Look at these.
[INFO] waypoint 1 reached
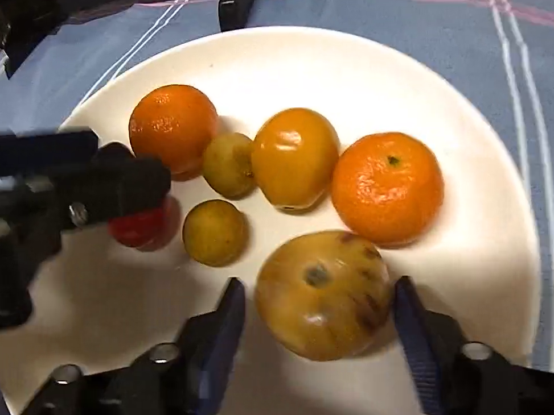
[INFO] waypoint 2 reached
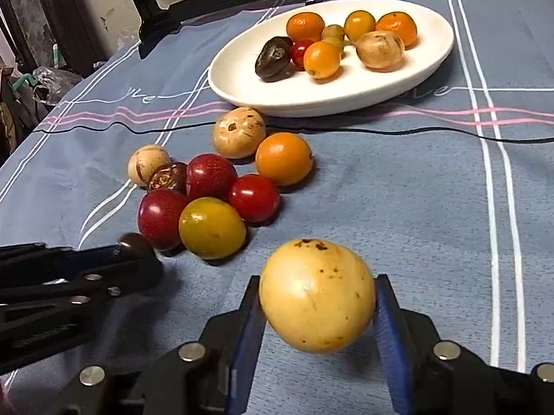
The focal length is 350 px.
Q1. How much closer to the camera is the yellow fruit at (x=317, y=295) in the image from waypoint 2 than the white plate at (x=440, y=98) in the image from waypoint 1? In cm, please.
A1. 5.3 cm

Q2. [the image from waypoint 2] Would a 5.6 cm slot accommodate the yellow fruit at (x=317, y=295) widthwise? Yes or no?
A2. yes

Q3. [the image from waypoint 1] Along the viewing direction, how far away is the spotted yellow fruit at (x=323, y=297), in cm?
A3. 10.0 cm

